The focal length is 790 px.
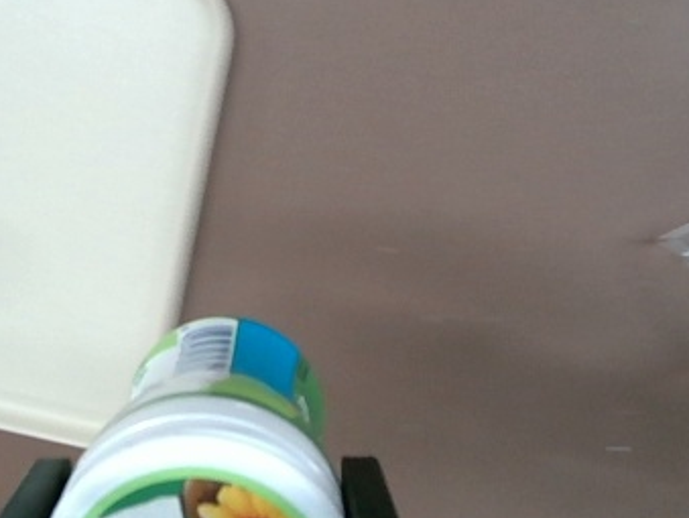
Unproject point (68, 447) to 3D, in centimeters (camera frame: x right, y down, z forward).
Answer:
(-16.1, 11.0, 44.5)

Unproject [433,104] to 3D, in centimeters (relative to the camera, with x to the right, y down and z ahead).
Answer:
(4.5, -8.0, 40.7)

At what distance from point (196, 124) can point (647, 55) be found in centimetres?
23.1

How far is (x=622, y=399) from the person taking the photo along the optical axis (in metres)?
0.459

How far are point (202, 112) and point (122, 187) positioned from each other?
0.059 metres

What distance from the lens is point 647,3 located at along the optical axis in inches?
15.77

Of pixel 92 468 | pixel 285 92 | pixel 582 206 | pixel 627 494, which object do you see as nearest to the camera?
pixel 92 468

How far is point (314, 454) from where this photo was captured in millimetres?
140

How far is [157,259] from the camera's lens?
0.416 meters

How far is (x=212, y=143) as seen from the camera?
404mm

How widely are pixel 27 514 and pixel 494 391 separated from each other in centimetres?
35.8

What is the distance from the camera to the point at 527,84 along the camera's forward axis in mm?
408

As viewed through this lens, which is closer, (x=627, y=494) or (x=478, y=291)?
(x=478, y=291)

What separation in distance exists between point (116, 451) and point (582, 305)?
13.96 inches

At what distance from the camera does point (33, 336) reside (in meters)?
0.425

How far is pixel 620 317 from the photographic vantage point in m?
0.446

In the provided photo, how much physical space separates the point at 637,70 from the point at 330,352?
217mm

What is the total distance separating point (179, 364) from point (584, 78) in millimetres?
305

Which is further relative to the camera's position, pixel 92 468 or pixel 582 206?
pixel 582 206

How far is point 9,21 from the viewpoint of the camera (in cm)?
37.8

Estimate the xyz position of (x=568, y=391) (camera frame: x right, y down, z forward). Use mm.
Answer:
(123, 73, 456)

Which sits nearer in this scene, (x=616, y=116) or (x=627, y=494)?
(x=616, y=116)

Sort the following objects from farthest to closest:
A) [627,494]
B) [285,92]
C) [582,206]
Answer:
1. [627,494]
2. [582,206]
3. [285,92]
